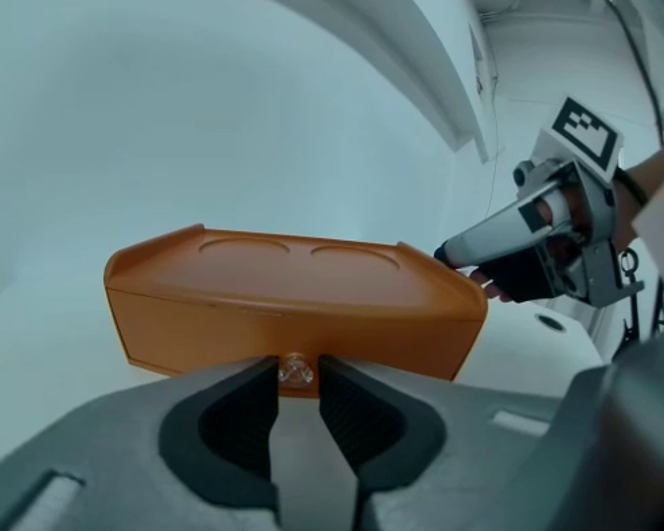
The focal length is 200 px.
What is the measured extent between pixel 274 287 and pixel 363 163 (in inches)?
21.09

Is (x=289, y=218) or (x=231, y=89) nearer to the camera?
(x=231, y=89)

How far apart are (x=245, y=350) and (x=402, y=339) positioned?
9.2 centimetres

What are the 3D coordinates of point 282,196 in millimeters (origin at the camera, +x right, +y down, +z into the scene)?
(-100, -144, 400)

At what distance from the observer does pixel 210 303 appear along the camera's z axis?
0.095m

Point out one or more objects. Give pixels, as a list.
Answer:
- clear knob (295, 371)

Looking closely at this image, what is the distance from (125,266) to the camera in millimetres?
93

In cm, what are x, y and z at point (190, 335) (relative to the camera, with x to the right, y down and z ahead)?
(-8.2, 4.2, 9.8)

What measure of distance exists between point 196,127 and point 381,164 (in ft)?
1.697

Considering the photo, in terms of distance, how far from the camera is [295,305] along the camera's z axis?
0.103 meters

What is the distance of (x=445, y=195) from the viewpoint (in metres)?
1.108

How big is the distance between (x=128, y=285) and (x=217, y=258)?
6.1 cm

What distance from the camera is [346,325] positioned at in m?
0.109

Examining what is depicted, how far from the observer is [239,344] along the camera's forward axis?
0.103m

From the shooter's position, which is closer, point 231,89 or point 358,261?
point 358,261

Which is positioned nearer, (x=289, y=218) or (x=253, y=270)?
(x=253, y=270)

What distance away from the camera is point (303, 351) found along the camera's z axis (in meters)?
0.108

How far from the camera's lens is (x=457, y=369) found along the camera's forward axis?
0.434 feet
